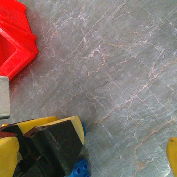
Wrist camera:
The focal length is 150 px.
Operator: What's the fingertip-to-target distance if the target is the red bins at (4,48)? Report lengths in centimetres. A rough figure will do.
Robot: 36 cm
